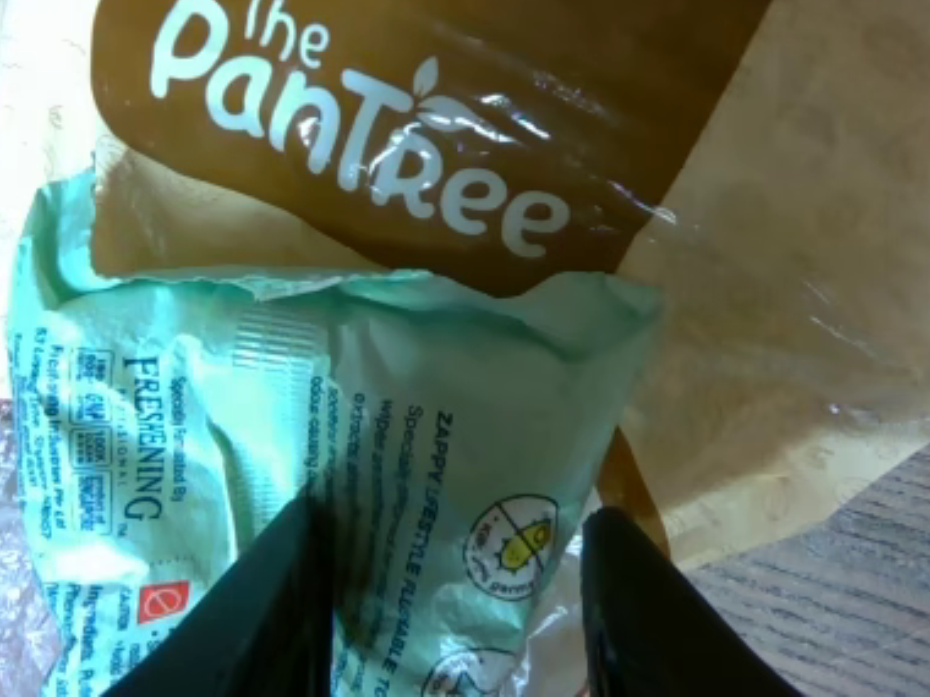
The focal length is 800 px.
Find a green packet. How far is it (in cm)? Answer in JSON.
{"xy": [223, 387], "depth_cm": 8.7}
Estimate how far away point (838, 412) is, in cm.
9.4
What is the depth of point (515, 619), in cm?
8.8
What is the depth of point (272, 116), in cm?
9.2
